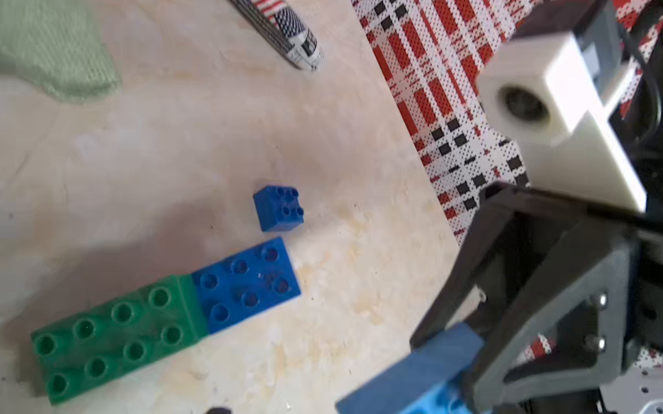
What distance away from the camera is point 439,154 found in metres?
0.702

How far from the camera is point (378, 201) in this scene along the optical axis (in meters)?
0.476

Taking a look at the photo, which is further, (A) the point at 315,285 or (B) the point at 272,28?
(B) the point at 272,28

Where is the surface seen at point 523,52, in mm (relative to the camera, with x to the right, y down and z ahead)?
(68, -51, 128)

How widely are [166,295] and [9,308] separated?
0.227 ft

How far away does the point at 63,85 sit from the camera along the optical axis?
0.463 ft

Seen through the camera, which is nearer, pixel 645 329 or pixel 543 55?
pixel 543 55

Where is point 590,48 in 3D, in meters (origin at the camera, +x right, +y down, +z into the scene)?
(0.088, -0.050, 0.121)

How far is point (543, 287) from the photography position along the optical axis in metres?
0.135

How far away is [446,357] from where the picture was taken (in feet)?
0.465

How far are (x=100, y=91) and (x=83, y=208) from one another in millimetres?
88

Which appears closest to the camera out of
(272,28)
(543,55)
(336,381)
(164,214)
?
(543,55)

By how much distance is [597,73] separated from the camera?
0.124 meters

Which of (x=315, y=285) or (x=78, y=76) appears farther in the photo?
(x=315, y=285)

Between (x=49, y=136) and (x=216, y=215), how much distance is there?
102 mm

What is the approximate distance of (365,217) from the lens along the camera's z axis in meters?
0.437

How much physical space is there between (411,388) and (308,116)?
333mm

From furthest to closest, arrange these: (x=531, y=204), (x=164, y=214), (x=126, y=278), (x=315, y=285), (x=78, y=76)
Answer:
(x=315, y=285)
(x=164, y=214)
(x=126, y=278)
(x=531, y=204)
(x=78, y=76)

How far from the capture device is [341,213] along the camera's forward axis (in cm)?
40.3

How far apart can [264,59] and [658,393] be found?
1.594 ft

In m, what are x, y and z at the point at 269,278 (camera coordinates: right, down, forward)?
(-0.030, 0.034, 0.195)

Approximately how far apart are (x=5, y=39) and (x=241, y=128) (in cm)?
21.2

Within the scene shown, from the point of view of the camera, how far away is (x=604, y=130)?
0.129 metres
